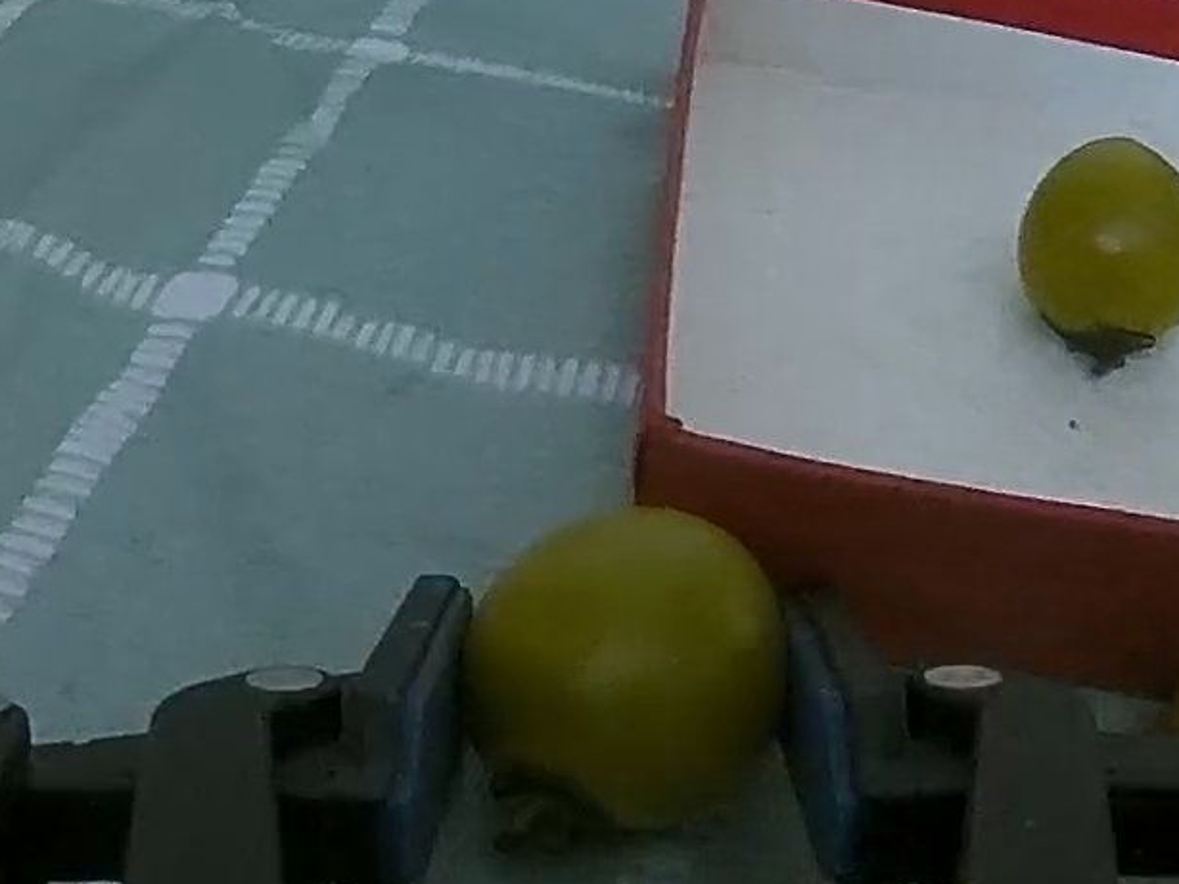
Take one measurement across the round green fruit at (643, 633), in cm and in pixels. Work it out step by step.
Real size ≈ 3.1 cm
Edge pixels: (554, 797), (705, 521)
Apparent size = sqrt((705 - 554)^2 + (797 - 521)^2) = 315 px
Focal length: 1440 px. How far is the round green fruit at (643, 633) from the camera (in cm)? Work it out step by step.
Depth = focal length * real size / apparent size = 1440 * 3.1 / 315 = 14.2 cm
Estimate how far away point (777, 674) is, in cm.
13.4
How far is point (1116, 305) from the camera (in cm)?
23.4
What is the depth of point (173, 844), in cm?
7.7
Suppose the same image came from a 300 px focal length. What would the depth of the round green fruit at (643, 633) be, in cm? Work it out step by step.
Depth = focal length * real size / apparent size = 300 * 3.1 / 315 = 3.0 cm
